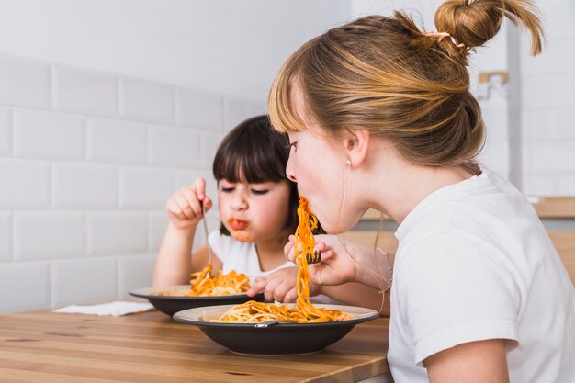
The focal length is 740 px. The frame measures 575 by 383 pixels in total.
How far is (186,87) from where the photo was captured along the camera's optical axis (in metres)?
2.23

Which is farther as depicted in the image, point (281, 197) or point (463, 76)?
point (281, 197)

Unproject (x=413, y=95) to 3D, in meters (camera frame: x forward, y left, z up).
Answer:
(0.98, -0.17, 0.13)

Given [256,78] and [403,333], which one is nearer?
[403,333]

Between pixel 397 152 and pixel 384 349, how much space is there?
30 centimetres

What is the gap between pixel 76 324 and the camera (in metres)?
1.37

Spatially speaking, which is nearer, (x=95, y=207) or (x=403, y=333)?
(x=403, y=333)

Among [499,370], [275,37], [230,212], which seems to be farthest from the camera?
[275,37]

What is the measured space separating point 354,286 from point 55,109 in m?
0.90

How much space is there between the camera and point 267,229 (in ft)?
6.06

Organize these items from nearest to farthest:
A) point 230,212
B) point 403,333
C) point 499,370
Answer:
point 499,370 < point 403,333 < point 230,212

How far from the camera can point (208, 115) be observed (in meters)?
2.31

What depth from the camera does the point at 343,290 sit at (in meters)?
1.46

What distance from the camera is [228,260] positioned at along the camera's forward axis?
2051mm

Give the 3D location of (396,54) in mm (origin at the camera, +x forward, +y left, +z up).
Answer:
(1010, -149, 188)

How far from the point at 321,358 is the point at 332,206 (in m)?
0.23

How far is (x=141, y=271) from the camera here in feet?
6.95

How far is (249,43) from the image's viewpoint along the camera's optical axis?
248 centimetres

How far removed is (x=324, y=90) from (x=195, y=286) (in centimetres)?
67

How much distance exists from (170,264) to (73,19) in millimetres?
677

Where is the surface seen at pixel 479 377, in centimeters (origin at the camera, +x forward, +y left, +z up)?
(82, -22, -21)

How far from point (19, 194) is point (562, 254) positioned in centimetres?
130

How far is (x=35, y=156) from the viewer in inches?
71.2
